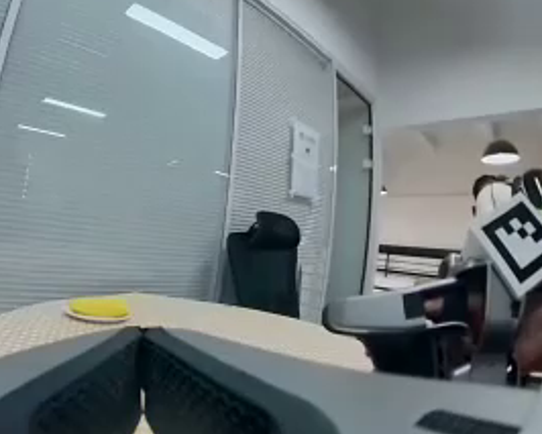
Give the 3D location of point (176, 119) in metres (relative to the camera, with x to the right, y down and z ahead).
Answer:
(-0.369, -0.406, 1.193)

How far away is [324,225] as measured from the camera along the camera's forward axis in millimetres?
2302

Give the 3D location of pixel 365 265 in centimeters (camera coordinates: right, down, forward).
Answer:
(89.8, 45.7, 312.6)

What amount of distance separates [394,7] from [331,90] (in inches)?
65.82

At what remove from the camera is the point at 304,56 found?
6.828ft

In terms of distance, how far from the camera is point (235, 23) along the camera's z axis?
148.7 cm

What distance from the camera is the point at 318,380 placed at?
8.9cm

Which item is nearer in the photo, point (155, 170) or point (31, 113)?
point (31, 113)

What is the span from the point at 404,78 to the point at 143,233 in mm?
3078

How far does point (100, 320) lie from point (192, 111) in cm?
95.0

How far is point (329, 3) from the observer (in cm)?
246.7

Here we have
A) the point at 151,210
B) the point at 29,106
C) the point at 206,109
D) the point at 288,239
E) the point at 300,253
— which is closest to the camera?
the point at 29,106

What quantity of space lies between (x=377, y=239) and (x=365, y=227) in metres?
0.171

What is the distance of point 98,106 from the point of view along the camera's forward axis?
90.5 centimetres

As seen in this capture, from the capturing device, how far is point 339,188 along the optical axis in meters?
2.940

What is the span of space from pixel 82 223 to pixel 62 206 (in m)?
0.094

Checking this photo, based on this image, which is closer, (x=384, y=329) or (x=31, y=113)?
(x=384, y=329)

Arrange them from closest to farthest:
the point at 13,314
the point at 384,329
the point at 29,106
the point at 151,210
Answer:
the point at 384,329 → the point at 13,314 → the point at 29,106 → the point at 151,210

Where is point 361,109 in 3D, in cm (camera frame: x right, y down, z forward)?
(94.2, -102.9, 314.9)

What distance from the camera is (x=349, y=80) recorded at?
8.788 feet

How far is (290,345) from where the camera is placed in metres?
0.809

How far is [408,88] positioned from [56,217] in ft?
10.908

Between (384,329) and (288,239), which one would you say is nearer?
(384,329)
